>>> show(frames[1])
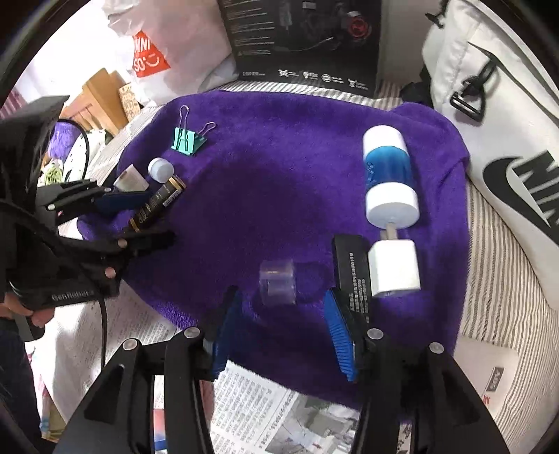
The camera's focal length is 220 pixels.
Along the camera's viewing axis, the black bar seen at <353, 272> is 5 in out.
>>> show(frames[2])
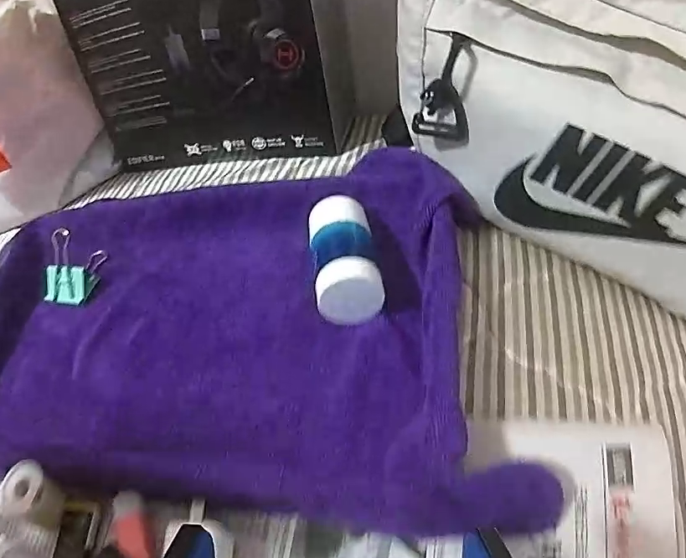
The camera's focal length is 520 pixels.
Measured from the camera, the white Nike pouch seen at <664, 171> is 9 in away.
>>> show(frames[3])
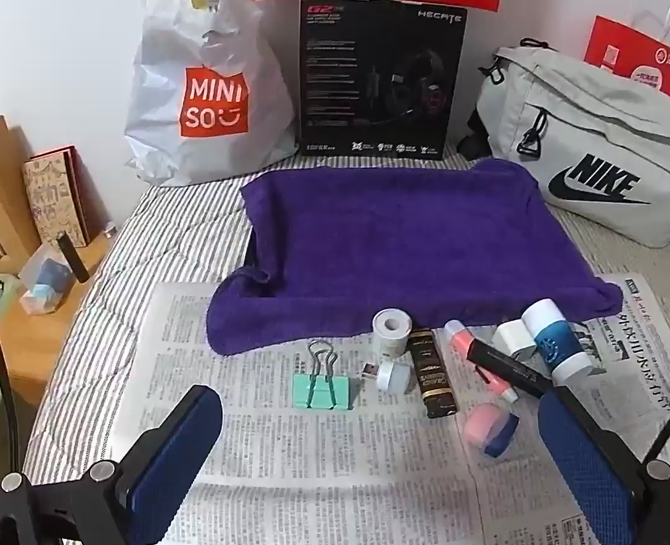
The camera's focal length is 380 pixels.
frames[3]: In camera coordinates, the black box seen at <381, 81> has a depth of 18 in.
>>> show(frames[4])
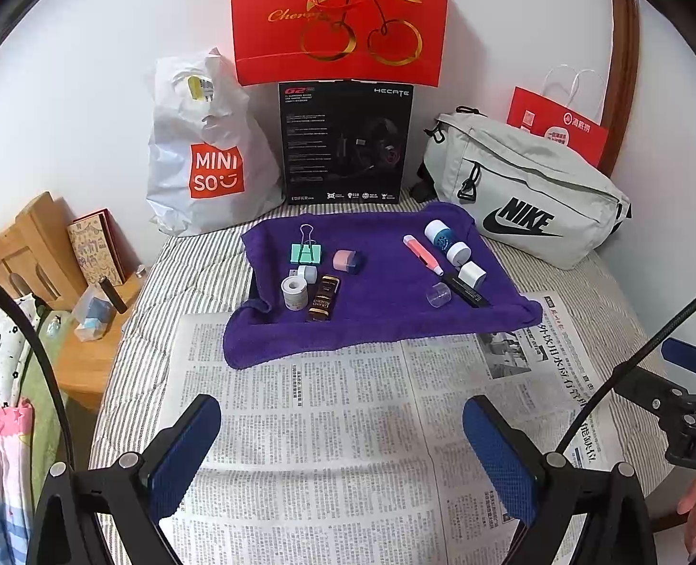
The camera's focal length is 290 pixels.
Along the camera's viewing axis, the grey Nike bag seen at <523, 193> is 16 in out.
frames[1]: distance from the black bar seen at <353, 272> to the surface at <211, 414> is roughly 5 in
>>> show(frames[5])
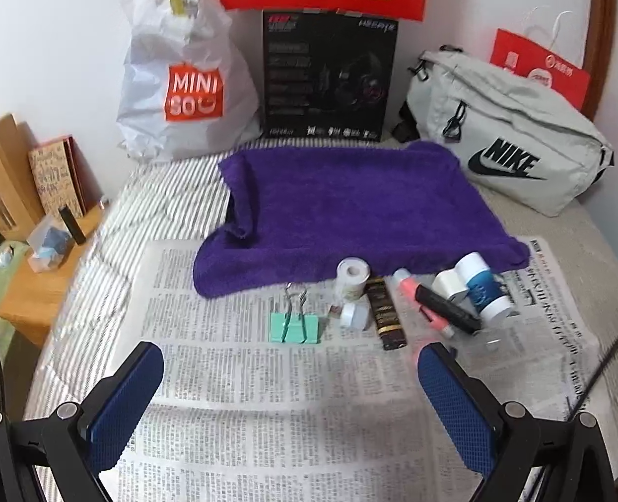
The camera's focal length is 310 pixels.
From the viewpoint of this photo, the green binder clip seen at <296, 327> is 10 in away.
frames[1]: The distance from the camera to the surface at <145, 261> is 6 in.
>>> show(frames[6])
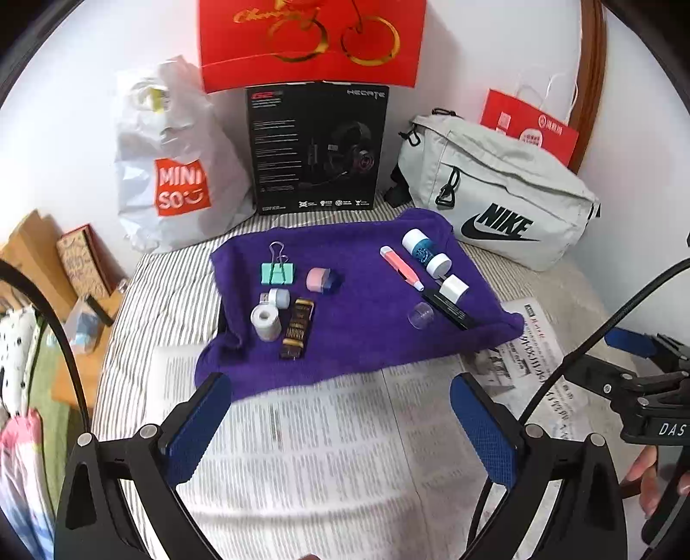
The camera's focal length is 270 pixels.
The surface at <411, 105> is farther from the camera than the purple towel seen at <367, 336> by 4 in.
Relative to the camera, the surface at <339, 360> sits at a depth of 10 in.
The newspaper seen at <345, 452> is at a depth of 9 in.
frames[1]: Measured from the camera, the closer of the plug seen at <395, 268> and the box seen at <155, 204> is the plug.
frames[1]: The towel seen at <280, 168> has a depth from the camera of 7 in.
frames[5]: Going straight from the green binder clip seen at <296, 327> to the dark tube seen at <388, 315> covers 3 in.
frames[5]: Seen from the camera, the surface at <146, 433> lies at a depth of 7 in.
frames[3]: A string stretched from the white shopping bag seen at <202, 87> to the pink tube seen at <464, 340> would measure 15 in.
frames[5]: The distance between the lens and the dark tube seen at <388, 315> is 11 in.
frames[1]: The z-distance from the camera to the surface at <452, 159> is 5 in.
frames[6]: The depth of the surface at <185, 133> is 9 in.
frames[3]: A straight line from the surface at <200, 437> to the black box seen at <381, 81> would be 19 in long.
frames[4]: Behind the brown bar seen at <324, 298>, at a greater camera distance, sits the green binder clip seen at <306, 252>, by 2 in.
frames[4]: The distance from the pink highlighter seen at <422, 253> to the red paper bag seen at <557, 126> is 16 in.
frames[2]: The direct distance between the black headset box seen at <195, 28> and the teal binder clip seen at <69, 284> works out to 8 in.
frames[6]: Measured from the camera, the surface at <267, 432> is 9 in away.
